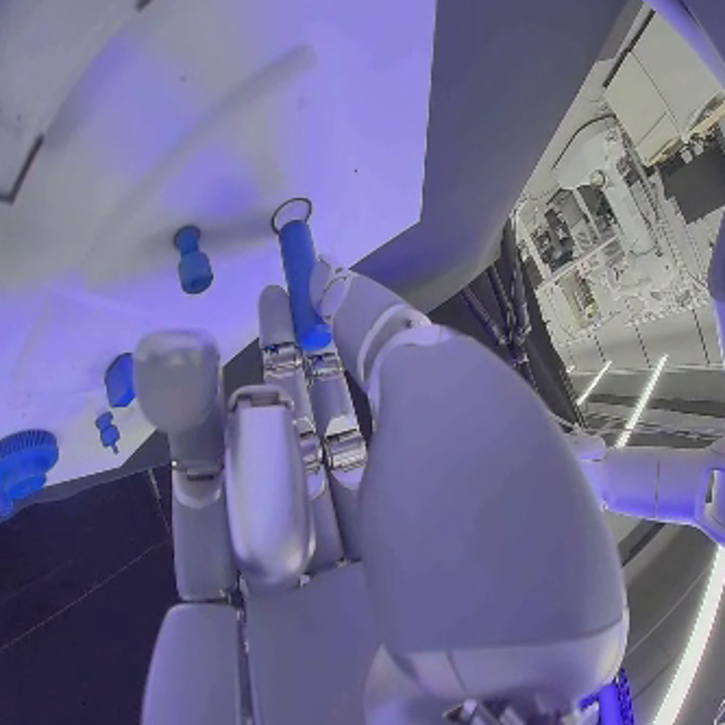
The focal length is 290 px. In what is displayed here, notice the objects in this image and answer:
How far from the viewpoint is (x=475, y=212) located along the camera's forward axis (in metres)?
0.29

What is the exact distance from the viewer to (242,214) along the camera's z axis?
120 mm

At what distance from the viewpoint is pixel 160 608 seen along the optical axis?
596mm

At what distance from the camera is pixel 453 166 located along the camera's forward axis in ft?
0.61

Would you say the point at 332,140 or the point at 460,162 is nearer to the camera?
the point at 332,140

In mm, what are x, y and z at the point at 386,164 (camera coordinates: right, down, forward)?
(12, -89, 150)

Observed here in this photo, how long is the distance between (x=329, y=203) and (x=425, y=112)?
6.4 centimetres

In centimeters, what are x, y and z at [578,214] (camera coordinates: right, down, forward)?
(254.9, -149.3, 275.3)

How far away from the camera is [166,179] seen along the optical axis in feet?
0.27

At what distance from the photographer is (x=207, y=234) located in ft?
0.38

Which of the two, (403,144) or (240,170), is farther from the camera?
(403,144)

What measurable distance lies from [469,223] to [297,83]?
26.8 cm

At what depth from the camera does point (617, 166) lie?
1621mm

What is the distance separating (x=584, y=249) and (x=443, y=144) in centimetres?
385.2

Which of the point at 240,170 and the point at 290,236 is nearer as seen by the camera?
the point at 240,170

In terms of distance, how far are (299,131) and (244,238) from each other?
50 mm

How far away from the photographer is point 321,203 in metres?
0.15

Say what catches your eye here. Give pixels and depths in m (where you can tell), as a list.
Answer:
- long blue peg (297, 284): 0.131 m
- blue gear (18, 467)
